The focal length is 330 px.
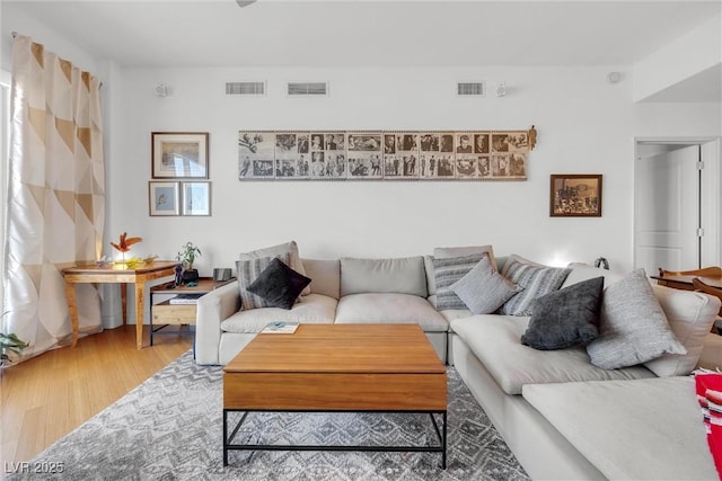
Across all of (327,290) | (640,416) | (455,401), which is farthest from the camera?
(327,290)

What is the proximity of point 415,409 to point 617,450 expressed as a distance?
72cm

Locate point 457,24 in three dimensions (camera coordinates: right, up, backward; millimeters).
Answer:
(831, 1865, -2859)

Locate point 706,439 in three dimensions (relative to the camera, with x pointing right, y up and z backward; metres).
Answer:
(1.06, -0.61, -1.01)

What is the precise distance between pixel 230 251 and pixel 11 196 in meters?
1.77

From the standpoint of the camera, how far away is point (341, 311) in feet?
8.99

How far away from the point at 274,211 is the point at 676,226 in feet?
16.2

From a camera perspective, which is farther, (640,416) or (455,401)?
(455,401)

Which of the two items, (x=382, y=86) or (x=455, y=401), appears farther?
(x=382, y=86)

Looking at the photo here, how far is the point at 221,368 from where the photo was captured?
2547 mm

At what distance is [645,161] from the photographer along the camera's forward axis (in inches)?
183

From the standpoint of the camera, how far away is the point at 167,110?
3664 millimetres

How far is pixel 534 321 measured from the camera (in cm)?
187

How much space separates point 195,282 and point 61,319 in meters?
1.11

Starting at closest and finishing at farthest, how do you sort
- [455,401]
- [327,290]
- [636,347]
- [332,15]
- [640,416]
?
1. [640,416]
2. [636,347]
3. [455,401]
4. [332,15]
5. [327,290]

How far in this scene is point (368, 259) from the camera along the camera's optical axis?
3.47m

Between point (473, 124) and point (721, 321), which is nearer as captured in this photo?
point (721, 321)

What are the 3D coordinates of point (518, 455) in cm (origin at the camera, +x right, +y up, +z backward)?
(70, -96, -148)

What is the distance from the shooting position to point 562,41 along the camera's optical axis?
312 centimetres

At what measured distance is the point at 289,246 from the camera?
3.20 metres

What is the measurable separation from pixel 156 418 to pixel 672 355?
268cm

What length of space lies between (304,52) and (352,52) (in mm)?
487

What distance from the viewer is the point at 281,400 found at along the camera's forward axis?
59.1 inches
